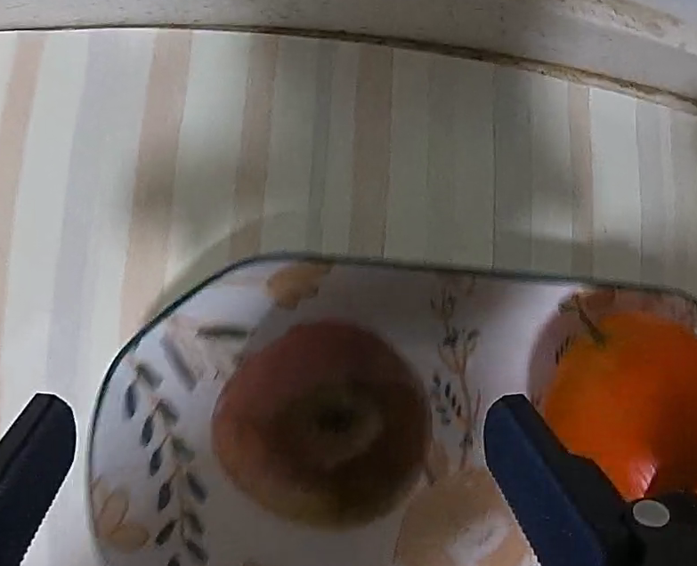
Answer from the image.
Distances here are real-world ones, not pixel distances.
Point [492, 112] lies at a distance from point [235, 4] of about 0.111 m.
The camera sees point [404, 12] at a depth of 0.184 m.
In this image, the depth of point [287, 11] is roughly 0.185 m.
